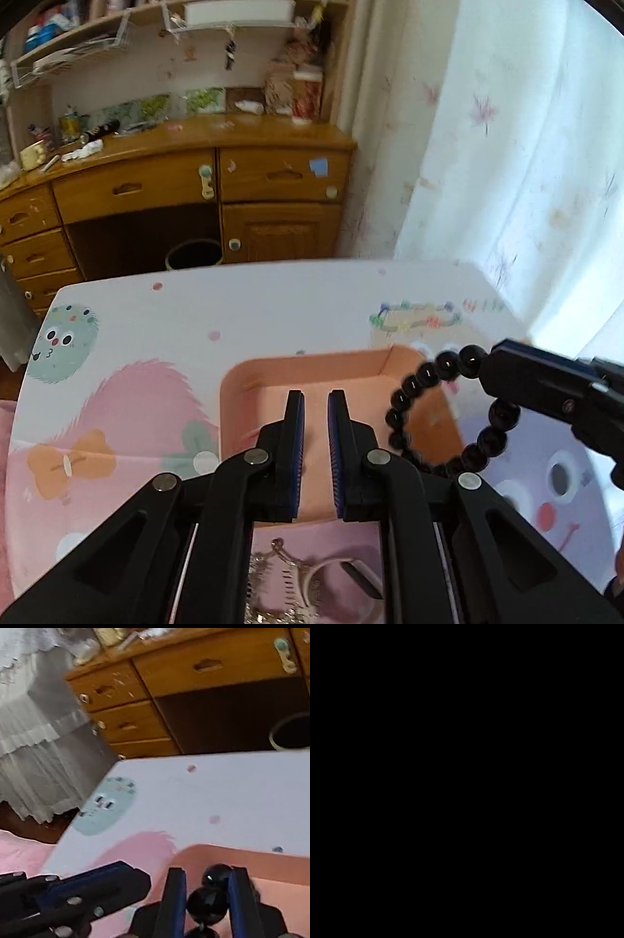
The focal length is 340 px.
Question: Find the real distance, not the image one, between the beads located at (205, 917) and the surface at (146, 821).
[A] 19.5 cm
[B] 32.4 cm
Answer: [B] 32.4 cm

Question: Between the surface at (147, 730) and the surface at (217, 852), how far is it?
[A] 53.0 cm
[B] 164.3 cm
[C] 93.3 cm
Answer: [C] 93.3 cm

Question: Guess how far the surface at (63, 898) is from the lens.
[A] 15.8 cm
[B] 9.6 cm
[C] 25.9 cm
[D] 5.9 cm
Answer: [A] 15.8 cm

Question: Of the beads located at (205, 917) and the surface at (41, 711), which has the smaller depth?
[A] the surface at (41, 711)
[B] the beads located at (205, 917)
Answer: [B] the beads located at (205, 917)

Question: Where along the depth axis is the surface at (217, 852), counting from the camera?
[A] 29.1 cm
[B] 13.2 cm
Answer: [A] 29.1 cm

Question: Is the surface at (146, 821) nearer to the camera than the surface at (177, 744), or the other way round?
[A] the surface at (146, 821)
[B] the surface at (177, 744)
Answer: [A] the surface at (146, 821)

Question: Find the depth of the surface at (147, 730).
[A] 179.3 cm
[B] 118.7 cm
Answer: [B] 118.7 cm

